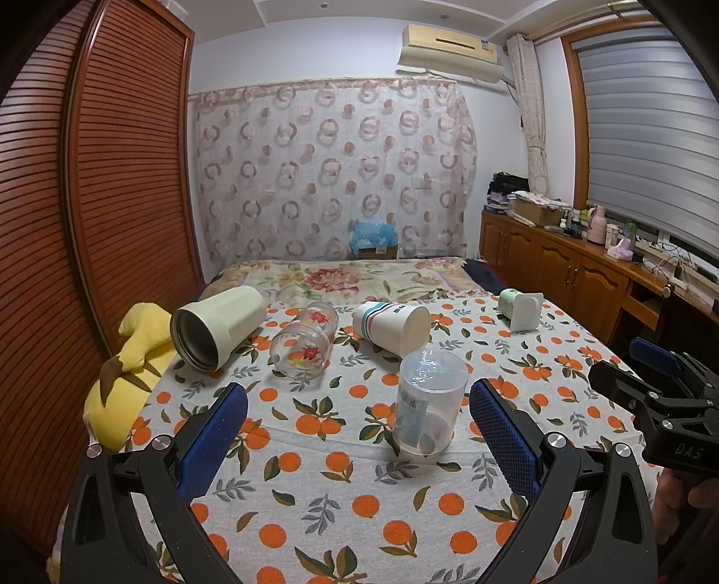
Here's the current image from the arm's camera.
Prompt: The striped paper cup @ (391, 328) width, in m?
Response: Somewhere near 0.062 m.

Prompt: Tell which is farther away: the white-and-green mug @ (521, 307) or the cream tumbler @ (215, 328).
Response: the white-and-green mug

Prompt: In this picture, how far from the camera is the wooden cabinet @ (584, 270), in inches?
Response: 44.6 in or so.

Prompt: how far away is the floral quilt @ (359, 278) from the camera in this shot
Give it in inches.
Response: I'd estimate 53.4 in.

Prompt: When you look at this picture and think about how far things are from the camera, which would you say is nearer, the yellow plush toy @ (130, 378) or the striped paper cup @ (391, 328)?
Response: The nearer one is the striped paper cup.

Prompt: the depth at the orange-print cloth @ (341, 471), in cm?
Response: 20.6 cm.

